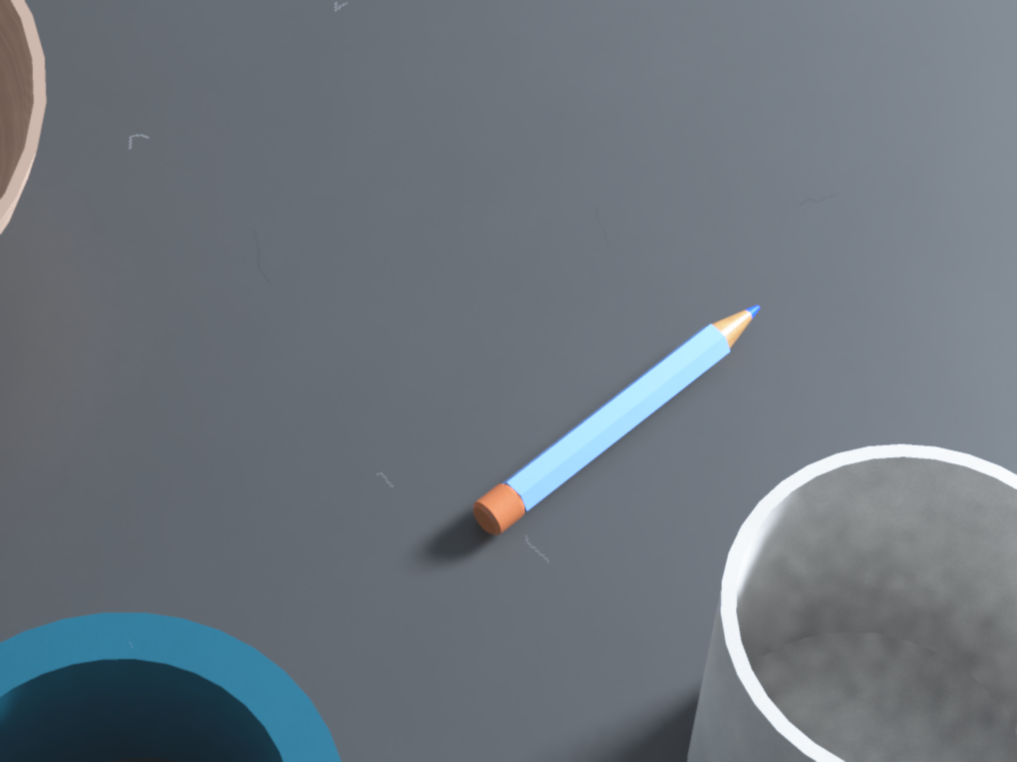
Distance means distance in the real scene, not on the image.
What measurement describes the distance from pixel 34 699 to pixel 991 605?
211 mm

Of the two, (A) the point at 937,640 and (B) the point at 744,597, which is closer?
(B) the point at 744,597

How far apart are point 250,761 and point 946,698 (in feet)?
0.530

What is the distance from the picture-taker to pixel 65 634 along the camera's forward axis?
0.510 metres

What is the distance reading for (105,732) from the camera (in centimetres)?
53.4

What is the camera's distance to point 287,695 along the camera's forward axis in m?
0.503

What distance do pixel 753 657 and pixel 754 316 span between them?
104 millimetres

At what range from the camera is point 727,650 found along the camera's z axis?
1.562 ft

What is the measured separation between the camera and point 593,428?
0.590 m

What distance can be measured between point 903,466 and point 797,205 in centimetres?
15.2

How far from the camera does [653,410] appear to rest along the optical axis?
0.598 meters

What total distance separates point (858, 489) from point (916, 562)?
34 mm

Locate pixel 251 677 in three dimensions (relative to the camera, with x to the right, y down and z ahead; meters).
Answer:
(-0.054, 0.062, 0.505)

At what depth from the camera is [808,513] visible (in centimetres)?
51.2

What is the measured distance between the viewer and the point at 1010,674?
543 mm

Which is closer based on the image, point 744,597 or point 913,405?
point 744,597

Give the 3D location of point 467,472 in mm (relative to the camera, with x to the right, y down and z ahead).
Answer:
(-10, 23, 592)

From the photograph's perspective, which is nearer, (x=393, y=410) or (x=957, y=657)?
(x=957, y=657)

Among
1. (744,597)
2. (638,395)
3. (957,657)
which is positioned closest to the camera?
(744,597)

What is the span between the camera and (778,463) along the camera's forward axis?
1.955 ft

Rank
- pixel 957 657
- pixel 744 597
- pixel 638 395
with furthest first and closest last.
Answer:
pixel 638 395, pixel 957 657, pixel 744 597

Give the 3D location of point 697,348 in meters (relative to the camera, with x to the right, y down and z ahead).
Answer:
(0.048, -0.008, 0.604)

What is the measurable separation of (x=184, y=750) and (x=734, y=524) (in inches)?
5.69
